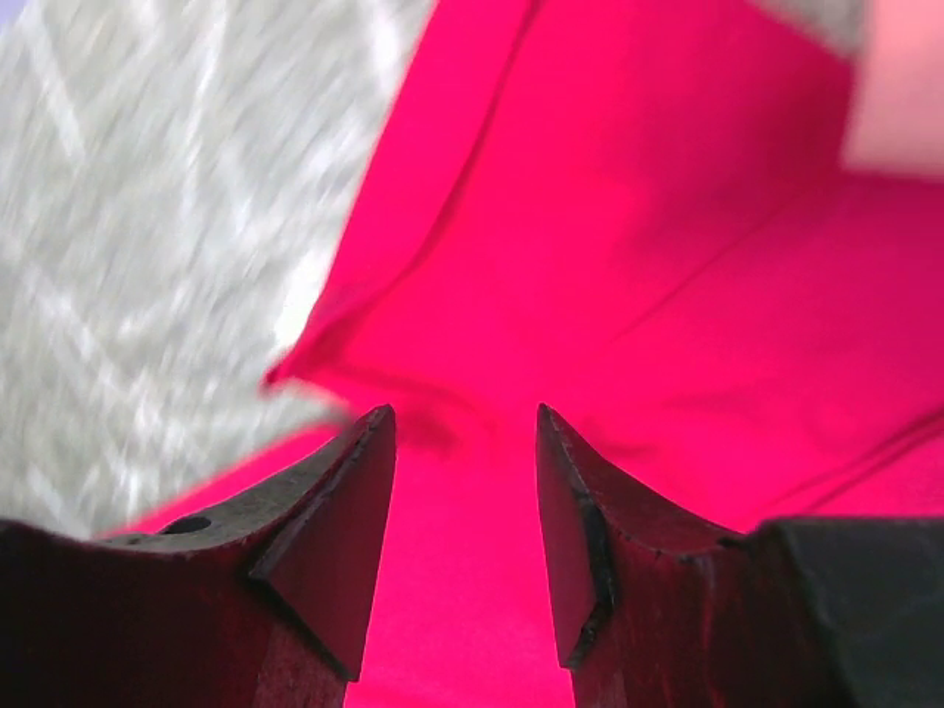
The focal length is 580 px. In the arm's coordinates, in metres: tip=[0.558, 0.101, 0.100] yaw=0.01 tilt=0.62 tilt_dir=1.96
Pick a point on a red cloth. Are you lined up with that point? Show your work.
Red cloth: pixel (611, 224)
Where the gripper would land if lowered vertically: (525, 338)
Offset right in the image: about 0.029 m
Offset up in the image: about 0.043 m
Image right, in the arm's axes = (cos(yaw), sin(yaw)) = (cos(0.01), sin(0.01)) = (1.000, 0.010)
Image up, in the arm's axes = (-sin(yaw), cos(yaw)) = (-0.010, 1.000)
Move = offset right * image right + offset up * image up = 0.029 * (1.000, 0.010) + 0.043 * (-0.010, 1.000) = (0.029, 0.043) m
Target = tip + move = (0.558, 0.101) + (0.029, 0.043) = (0.587, 0.144) m
Length of the move = sqrt(0.029^2 + 0.043^2) = 0.052 m
Lined up (within 0.02 m)? 0.052 >= 0.02, so no
